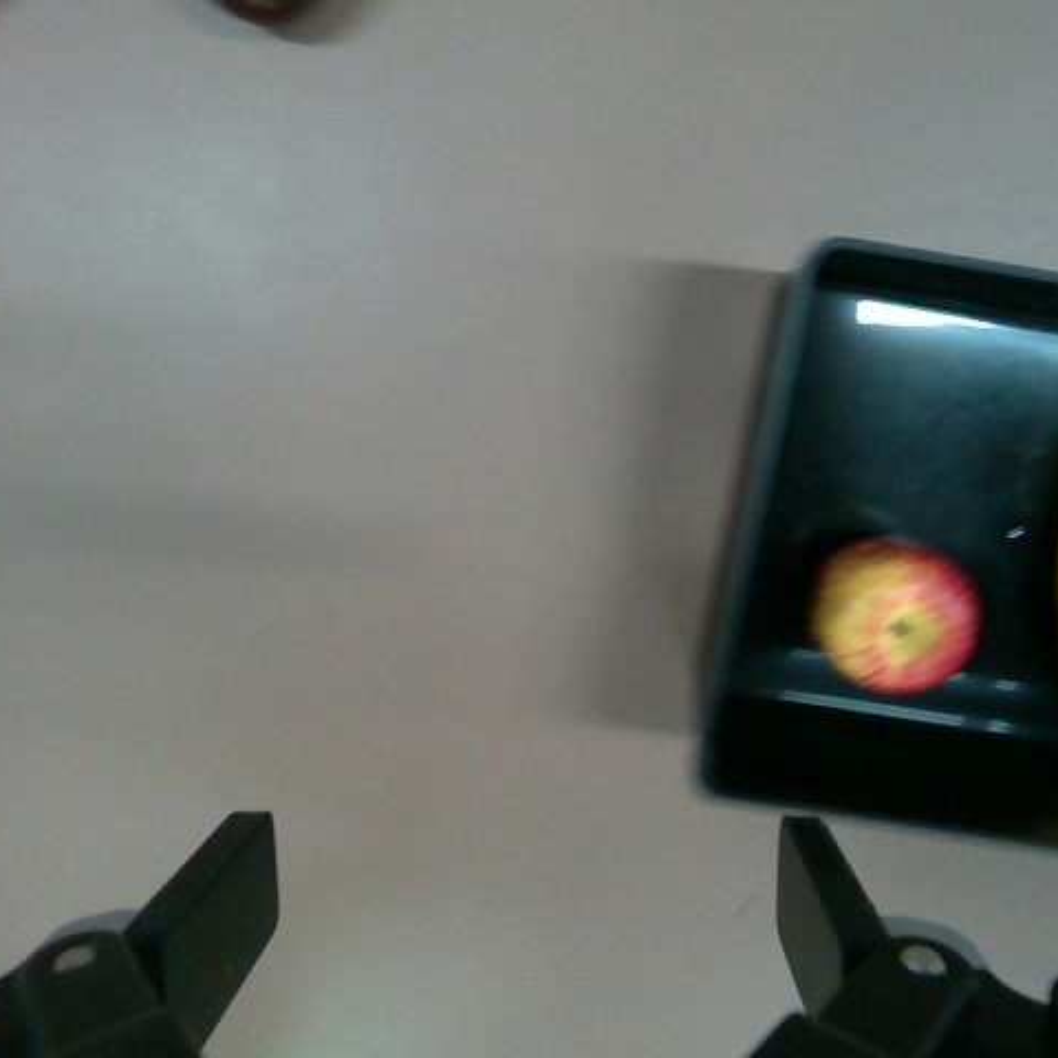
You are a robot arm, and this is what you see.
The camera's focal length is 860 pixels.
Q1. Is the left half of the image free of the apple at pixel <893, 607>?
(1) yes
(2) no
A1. 1

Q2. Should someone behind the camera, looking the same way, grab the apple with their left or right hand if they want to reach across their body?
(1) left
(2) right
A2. 1

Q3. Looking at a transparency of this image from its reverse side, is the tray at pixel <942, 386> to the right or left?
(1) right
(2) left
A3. 2

